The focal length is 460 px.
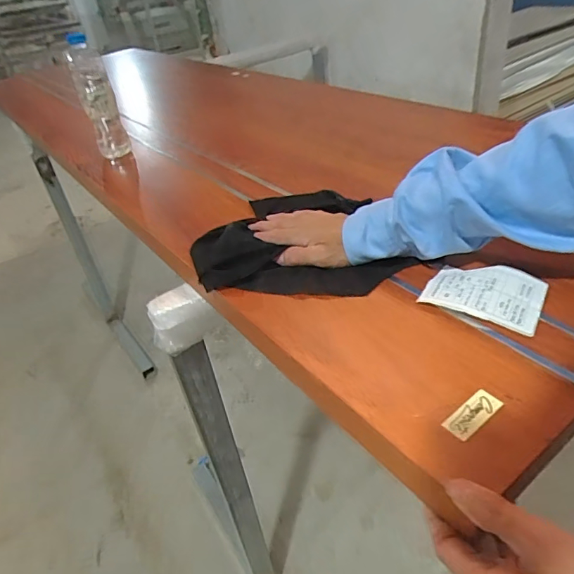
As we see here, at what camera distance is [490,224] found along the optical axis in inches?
16.77

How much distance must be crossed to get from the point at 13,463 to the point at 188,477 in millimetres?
604

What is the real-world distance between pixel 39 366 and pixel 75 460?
0.624m

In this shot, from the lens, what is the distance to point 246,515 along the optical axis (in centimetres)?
93.0

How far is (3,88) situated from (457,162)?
1537 millimetres

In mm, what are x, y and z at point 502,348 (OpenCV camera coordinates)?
(188, 54, 403)

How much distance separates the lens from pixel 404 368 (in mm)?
396

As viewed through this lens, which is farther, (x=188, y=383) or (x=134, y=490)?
(x=134, y=490)

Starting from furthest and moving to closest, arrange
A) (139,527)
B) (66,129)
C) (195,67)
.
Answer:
(195,67), (139,527), (66,129)

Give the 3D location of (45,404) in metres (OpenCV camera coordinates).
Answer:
(-0.971, 0.474, 1.857)

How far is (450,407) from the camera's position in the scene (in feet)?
1.193

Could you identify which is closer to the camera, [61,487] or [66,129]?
[66,129]

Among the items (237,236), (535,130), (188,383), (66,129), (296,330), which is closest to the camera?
(535,130)

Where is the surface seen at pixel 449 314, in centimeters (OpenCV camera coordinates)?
(15.5, 2.6, 43.9)

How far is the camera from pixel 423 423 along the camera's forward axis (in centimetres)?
35.5

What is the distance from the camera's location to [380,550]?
1.182 metres

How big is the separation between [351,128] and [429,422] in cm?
65.5

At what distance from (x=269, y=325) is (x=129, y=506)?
117.0 centimetres

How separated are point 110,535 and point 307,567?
1.864 ft

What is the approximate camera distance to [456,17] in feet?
5.187

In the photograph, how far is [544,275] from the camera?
466 millimetres

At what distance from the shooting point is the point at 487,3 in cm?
148.4
